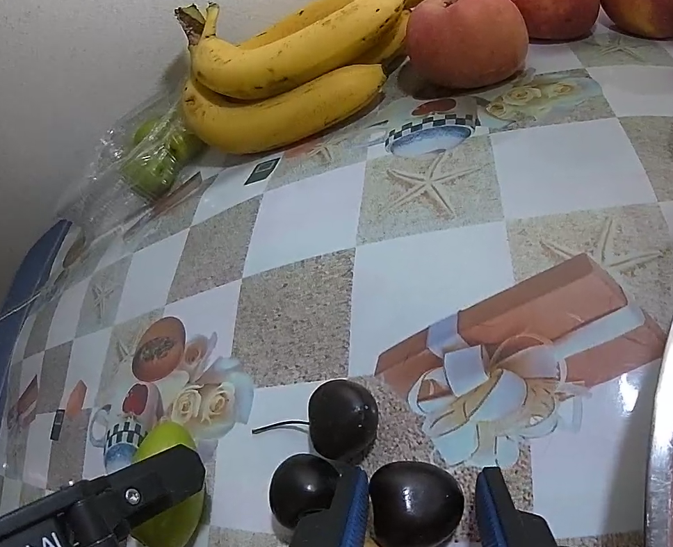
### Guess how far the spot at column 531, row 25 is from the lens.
233 mm from the camera.

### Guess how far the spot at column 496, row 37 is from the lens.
199 mm from the camera.

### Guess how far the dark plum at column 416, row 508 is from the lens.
103 mm from the camera.

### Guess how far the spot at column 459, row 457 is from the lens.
124 mm from the camera.

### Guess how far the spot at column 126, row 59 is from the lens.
390 mm from the camera.

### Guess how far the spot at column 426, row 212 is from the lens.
188 mm from the camera.

